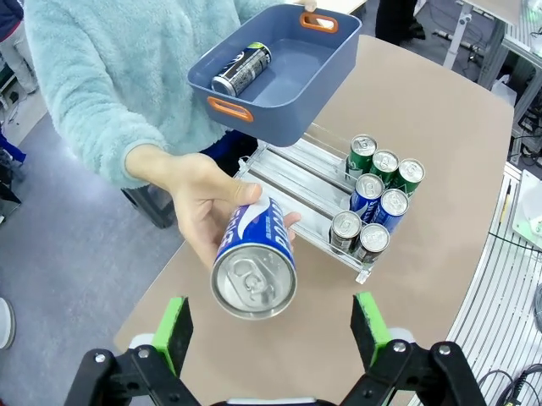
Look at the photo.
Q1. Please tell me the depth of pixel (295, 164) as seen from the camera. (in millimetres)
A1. 717

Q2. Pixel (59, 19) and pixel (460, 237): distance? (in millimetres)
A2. 910

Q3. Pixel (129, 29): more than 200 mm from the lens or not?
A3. yes

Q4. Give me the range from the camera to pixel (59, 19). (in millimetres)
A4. 349

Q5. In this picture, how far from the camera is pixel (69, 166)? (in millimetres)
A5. 2025

